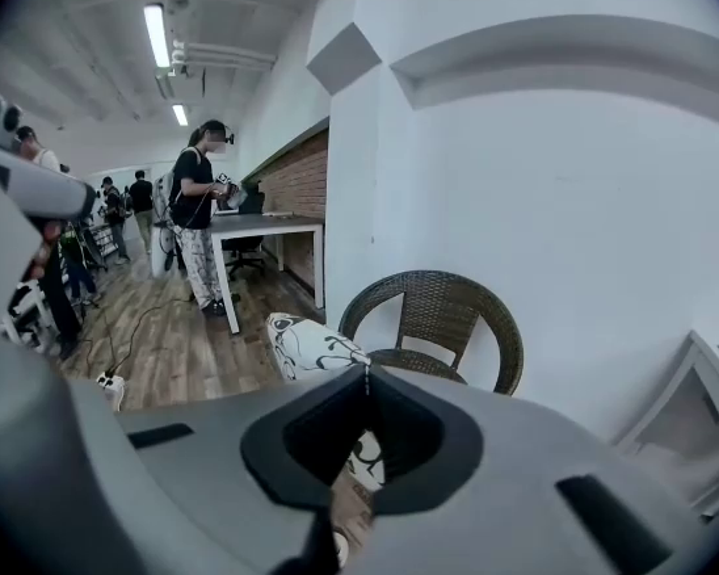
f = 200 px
between the chair @ [450, 320] and the spot at [316, 235] which is further from camera
The spot at [316, 235], I'd say.
Measure how much further back the spot at [335, 124] is relative to the spot at [538, 303].
Something like 12.1 in.
Which is farther out, the spot at [440, 364] or the spot at [314, 201]?
It would be the spot at [314, 201].
How much is the distance from the spot at [429, 223] to the chair @ [450, 320]?
I get 15.5 in.
What's the distance to the spot at [347, 143] from the camera position?
Roughly 30.2 in.
